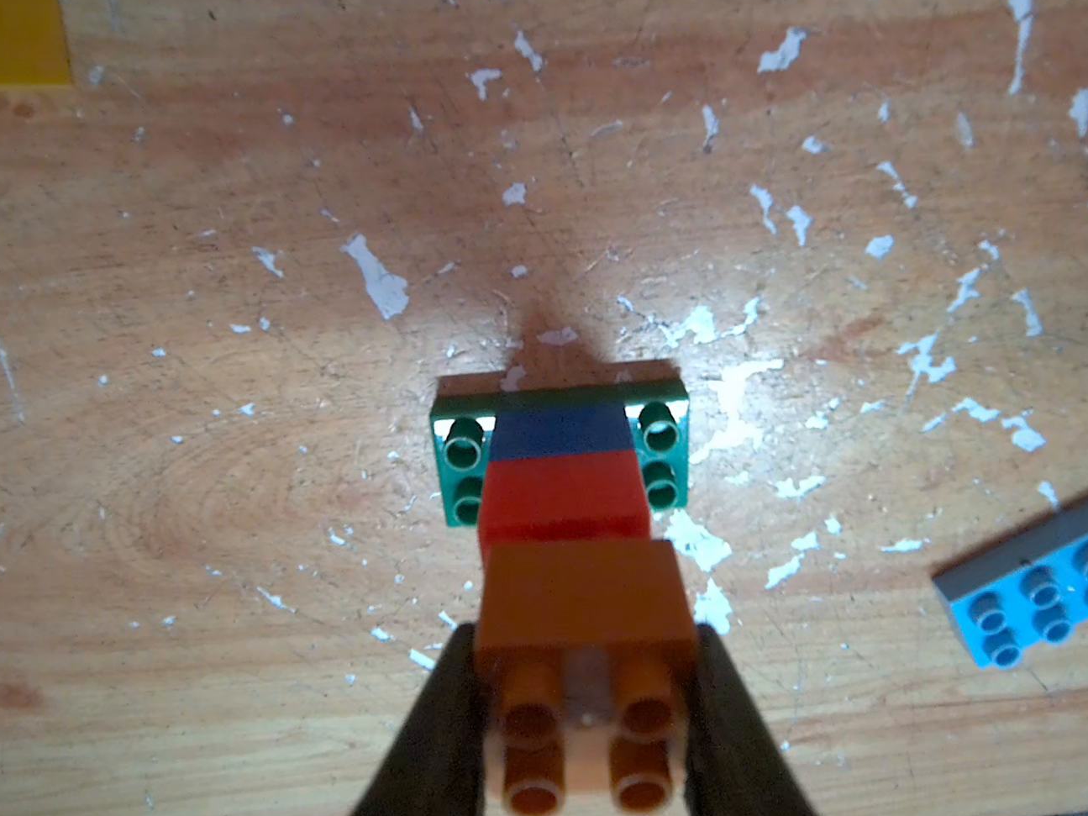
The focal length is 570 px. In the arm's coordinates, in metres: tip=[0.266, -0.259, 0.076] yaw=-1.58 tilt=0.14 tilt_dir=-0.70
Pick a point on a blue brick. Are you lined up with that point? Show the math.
Blue brick: pixel (561, 432)
Where the gripper would land: (577, 650)
Gap right in the image ≈ 0.000 m
Gap up in the image ≈ 0.016 m
Image right, in the arm's axes = (cos(yaw), sin(yaw)) = (cos(-1.58), sin(-1.58)) = (-0.009, -1.000)
Image up, in the arm's axes = (-sin(yaw), cos(yaw)) = (1.000, -0.009)
Move = gap right × image right + gap up × image up = 0.000 × (-0.009, -1.000) + 0.016 × (1.000, -0.009) = (0.016, 0.000) m
Target = tip + move = (0.266, -0.259) + (0.016, 0.000) = (0.282, -0.259) m
Distance to move = √(0.016² + 0.000²) = 0.016 m
Lined up (within 0.02 m)? 0.016 < 0.02, so yes
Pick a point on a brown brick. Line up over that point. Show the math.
Brown brick: pixel (582, 593)
Where the gripper would land: (577, 650)
Gap right in the image ≈ 0.000 m
Gap up in the image ≈ 0.018 m
Image right, in the arm's axes = (cos(yaw), sin(yaw)) = (cos(-1.58), sin(-1.58)) = (-0.009, -1.000)
Image up, in the arm's axes = (-sin(yaw), cos(yaw)) = (1.000, -0.009)
Move = gap right × image right + gap up × image up = 0.000 × (-0.009, -1.000) + 0.018 × (1.000, -0.009) = (0.018, 0.000) m
Target = tip + move = (0.266, -0.259) + (0.018, 0.000) = (0.284, -0.259) m
Distance to move = √(0.018² + 0.000²) = 0.018 m
Lined up before the move (within 0.02 m)? 0.018 < 0.02, so yes
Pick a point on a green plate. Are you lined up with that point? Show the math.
Green plate: pixel (662, 444)
Where the gripper would land: (577, 650)
Gap right in the image ≈ 0.025 m
Gap up in the image ≈ 0.007 m
Image right, in the arm's axes = (cos(yaw), sin(yaw)) = (cos(-1.58), sin(-1.58)) = (-0.009, -1.000)
Image up, in the arm's axes = (-sin(yaw), cos(yaw)) = (1.000, -0.009)
Move = gap right × image right + gap up × image up = 0.025 × (-0.009, -1.000) + 0.007 × (1.000, -0.009) = (0.007, -0.025) m
Target = tip + move = (0.266, -0.259) + (0.007, -0.025) = (0.273, -0.284) m
Distance to move = √(0.007² + (-0.025)²) = 0.026 m
Lined up (within 0.02 m)? 0.026 ≥ 0.02, so no
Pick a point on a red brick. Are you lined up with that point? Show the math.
Red brick: pixel (561, 497)
Where the gripper would land: (577, 650)
Gap right in the image ≈ -0.001 m
Gap up in the image ≈ 0.015 m
Image right, in the arm's axes = (cos(yaw), sin(yaw)) = (cos(-1.58), sin(-1.58)) = (-0.009, -1.000)
Image up, in the arm's axes = (-sin(yaw), cos(yaw)) = (1.000, -0.009)
Move = gap right × image right + gap up × image up = -0.001 × (-0.009, -1.000) + 0.015 × (1.000, -0.009) = (0.015, 0.001) m
Target = tip + move = (0.266, -0.259) + (0.015, 0.001) = (0.281, -0.258) m
Distance to move = √(0.015² + 0.001²) = 0.015 m
Lined up (within 0.02 m)? 0.015 < 0.02, so yes
